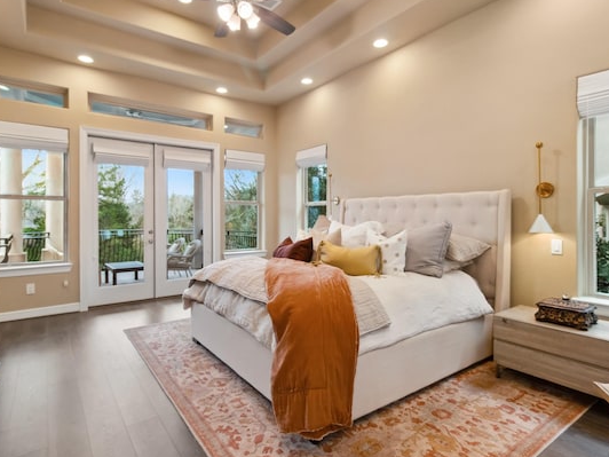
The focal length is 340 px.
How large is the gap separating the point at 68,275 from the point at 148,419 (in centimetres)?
315

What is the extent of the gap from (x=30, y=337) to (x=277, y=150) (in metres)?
4.36

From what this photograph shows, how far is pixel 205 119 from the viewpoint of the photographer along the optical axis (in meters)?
5.49

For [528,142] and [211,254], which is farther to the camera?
[211,254]

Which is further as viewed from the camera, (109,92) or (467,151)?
(109,92)

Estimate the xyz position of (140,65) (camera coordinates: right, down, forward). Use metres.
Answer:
(-2.15, -2.12, 4.32)

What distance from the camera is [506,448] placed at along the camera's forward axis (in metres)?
1.80

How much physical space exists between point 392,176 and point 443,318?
6.80 feet

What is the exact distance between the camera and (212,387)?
2.38 m

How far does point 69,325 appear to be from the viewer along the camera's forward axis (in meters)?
3.73

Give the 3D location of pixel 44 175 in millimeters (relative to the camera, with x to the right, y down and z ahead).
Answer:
(-3326, -671, 4188)

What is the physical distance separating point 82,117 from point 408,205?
4242 mm

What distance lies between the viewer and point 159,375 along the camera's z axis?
256 centimetres

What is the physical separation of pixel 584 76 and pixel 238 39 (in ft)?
12.9

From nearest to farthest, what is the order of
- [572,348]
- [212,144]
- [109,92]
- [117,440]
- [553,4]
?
[117,440], [572,348], [553,4], [109,92], [212,144]

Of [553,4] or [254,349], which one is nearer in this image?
[254,349]

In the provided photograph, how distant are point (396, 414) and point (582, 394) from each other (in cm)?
137

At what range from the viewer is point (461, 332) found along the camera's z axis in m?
2.60

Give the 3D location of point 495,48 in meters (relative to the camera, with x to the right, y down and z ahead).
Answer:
(1.74, -1.65, 3.13)

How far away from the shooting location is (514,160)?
3.02 meters

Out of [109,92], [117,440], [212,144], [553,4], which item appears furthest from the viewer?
[212,144]

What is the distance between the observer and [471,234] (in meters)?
3.17

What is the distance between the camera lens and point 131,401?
2.21m
